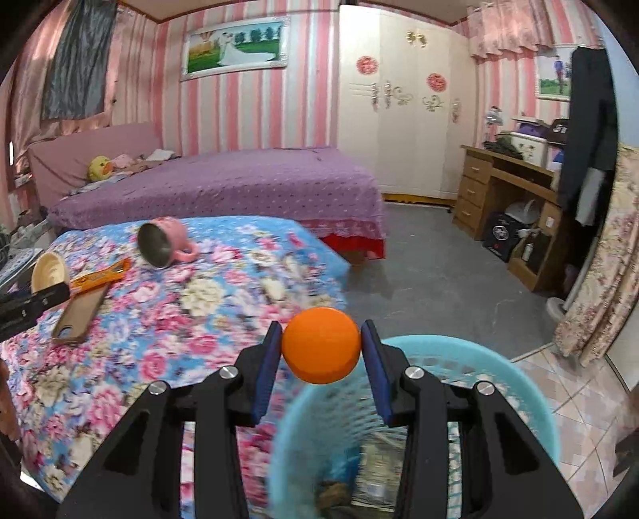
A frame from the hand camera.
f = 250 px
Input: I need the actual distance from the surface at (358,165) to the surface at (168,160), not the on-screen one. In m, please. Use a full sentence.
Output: The distance of the surface at (358,165) from the surface at (168,160) is about 2.27 meters.
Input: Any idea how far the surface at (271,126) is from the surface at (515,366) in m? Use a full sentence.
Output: Measured point to point, the surface at (271,126) and the surface at (515,366) are 2.99 meters apart.
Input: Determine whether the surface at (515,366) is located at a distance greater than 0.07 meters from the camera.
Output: yes
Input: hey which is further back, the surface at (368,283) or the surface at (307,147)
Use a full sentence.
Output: Comparing the surface at (368,283) with the surface at (307,147), the object at greater depth is the surface at (307,147).
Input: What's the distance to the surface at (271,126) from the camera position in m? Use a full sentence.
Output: Looking through the camera, the surface at (271,126) is about 2.52 meters away.
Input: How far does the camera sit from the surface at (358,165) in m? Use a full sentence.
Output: The z-distance from the camera to the surface at (358,165) is 1.25 meters.
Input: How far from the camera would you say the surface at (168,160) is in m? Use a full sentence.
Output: Along the camera's viewing axis, the surface at (168,160) is 2.25 meters out.
